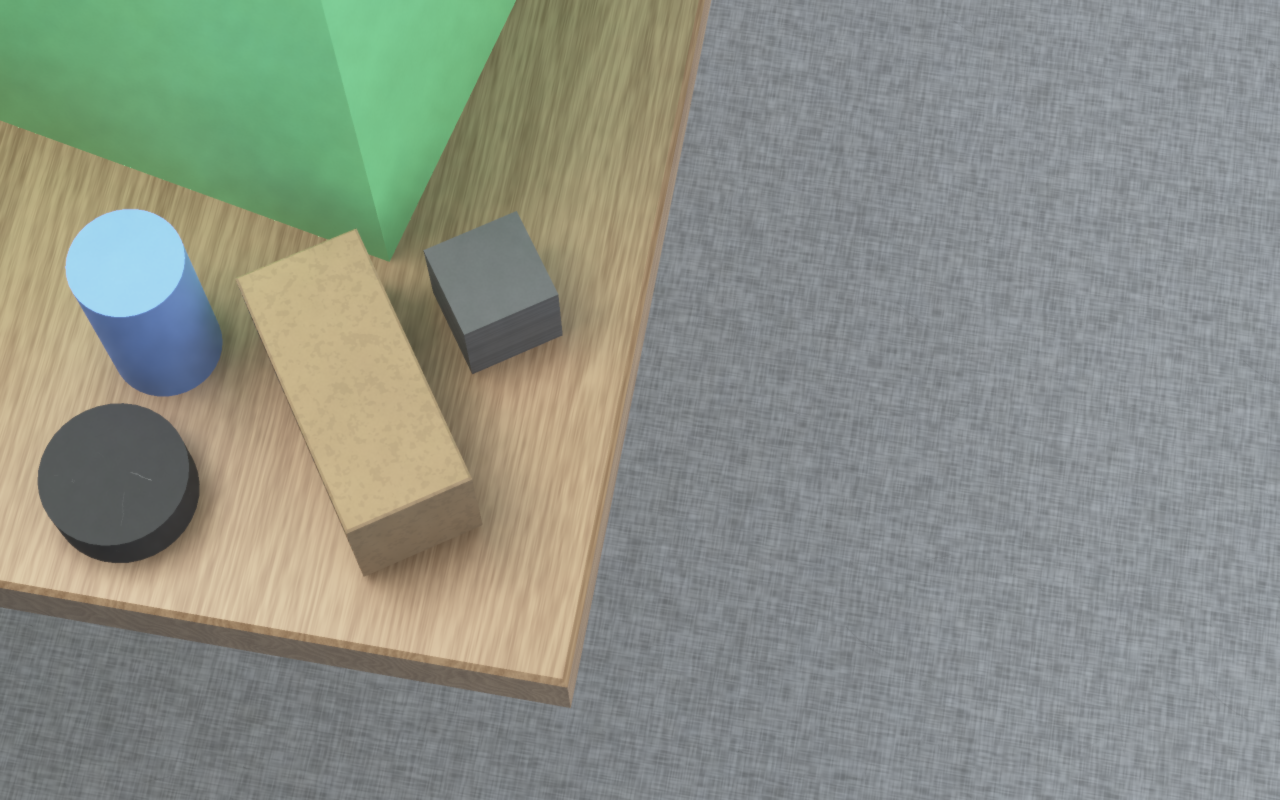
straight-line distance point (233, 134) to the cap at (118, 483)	11.7 cm
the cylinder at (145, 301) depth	71.4 cm
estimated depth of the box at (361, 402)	72.2 cm
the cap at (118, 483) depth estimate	74.1 cm
